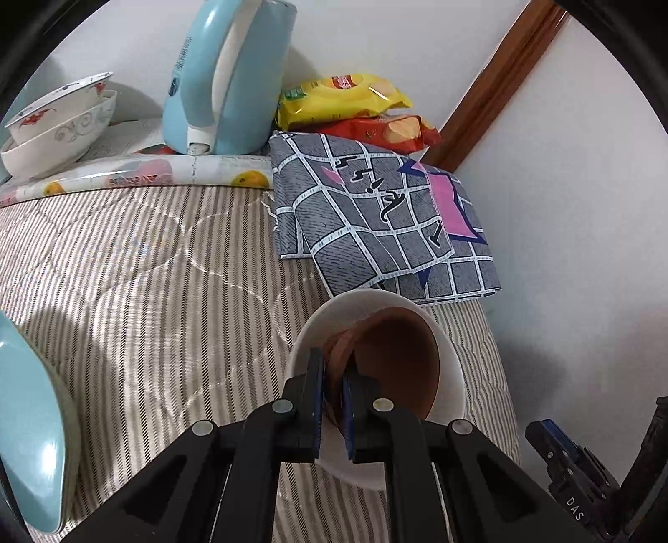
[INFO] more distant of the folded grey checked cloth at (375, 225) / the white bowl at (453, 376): The folded grey checked cloth
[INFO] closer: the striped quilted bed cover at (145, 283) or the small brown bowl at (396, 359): The small brown bowl
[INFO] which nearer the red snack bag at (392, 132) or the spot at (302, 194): The spot at (302, 194)
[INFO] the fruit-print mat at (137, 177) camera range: 7.2 inches
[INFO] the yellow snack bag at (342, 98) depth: 10.3 inches
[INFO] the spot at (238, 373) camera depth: 6.4 inches
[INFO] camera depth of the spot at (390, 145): 10.1 inches
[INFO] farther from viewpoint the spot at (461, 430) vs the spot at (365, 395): The spot at (365, 395)
